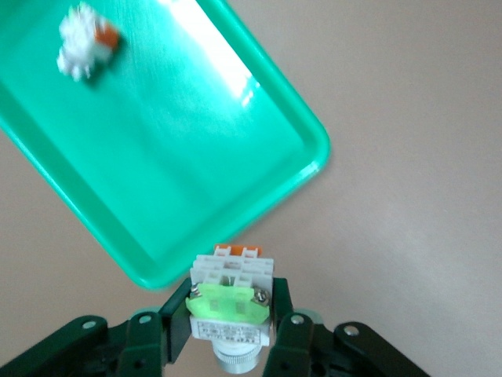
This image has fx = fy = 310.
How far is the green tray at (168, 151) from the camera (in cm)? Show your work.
True size ≈ 25.0 cm
Opposite edges: (44, 176), (241, 22)
Size in the image = sqrt((241 - 44)^2 + (176 - 22)^2) = 250 px
Depth = focal length * true size / size in the image = 310 * 25.0 / 250 = 31.0 cm
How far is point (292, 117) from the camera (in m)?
0.295
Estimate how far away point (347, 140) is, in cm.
30.5
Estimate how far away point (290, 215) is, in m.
0.323
